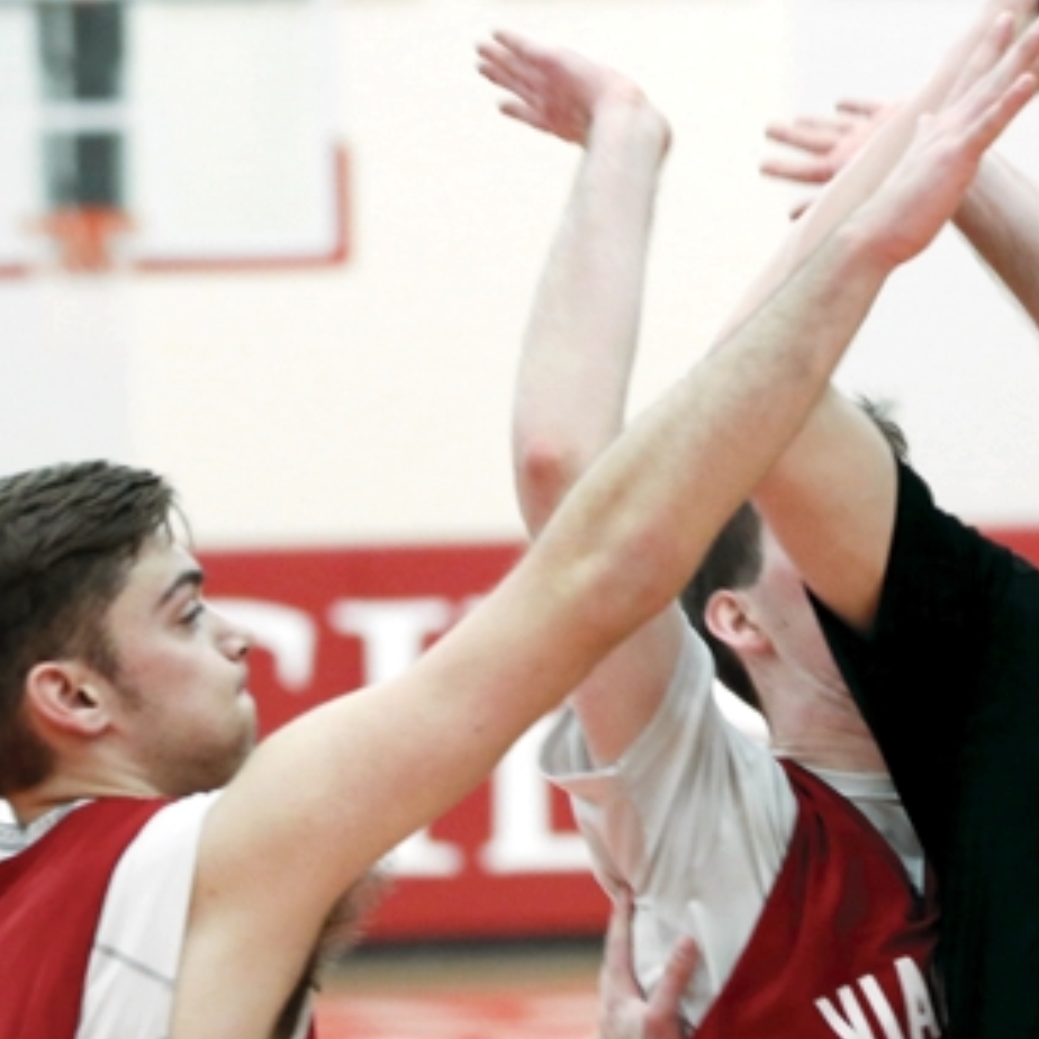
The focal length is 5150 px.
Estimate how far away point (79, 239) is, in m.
19.953
